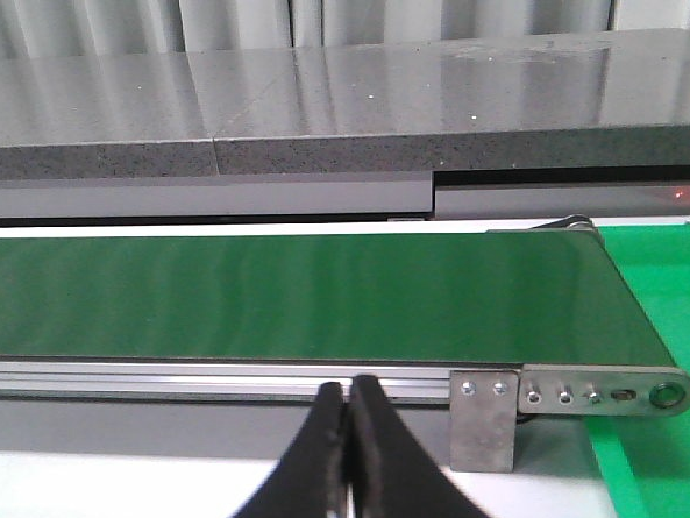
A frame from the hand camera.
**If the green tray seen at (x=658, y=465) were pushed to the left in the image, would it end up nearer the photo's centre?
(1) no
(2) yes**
(2)

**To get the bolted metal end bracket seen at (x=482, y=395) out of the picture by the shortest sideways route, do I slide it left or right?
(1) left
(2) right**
(2)

